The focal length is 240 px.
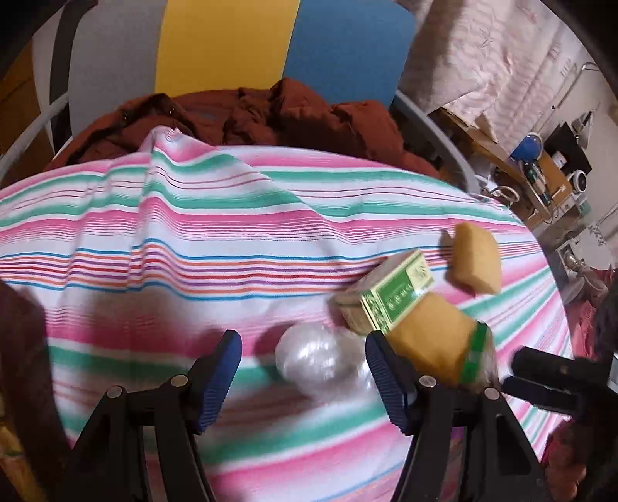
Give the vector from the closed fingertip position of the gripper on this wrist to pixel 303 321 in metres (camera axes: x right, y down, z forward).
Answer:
(0.000, -0.001, 0.025)

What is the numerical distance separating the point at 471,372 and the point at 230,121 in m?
0.561

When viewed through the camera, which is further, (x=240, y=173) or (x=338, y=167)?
(x=338, y=167)

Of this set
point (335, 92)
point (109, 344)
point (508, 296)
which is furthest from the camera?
point (335, 92)

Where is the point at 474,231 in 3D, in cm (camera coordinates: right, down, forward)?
(17.9, -4.0, 20.2)

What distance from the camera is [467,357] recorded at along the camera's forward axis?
0.444 feet

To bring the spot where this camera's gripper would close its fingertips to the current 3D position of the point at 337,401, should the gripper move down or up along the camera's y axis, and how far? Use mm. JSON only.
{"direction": "down", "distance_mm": 50}

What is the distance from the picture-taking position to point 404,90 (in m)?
0.620

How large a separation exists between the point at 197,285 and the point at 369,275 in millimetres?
118

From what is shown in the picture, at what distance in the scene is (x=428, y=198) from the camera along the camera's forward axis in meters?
0.254

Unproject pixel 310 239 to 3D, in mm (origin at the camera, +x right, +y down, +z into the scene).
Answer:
(5, -24, 183)

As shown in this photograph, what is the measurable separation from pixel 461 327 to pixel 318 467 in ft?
0.465

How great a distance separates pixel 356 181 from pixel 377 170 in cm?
3.9

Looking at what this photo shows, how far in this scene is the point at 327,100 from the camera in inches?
23.13

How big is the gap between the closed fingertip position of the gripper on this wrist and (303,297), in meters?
0.036

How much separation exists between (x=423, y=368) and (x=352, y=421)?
0.199 ft

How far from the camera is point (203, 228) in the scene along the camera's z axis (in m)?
0.166

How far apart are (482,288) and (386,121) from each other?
9.48 inches

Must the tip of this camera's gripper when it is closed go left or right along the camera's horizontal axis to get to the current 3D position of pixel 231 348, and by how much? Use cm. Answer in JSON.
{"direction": "left", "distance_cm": 3.3}

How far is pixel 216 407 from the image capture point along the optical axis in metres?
0.077

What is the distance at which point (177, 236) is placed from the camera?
15.4cm

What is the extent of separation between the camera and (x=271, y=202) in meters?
0.187

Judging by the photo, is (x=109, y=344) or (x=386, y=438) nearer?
(x=109, y=344)

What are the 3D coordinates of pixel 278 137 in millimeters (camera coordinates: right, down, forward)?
(-49, -253, 403)

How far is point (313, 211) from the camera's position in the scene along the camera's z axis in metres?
0.190

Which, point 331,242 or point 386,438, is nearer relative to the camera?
point 386,438

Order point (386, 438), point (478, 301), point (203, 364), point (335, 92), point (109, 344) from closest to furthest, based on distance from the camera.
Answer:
1. point (203, 364)
2. point (109, 344)
3. point (386, 438)
4. point (478, 301)
5. point (335, 92)
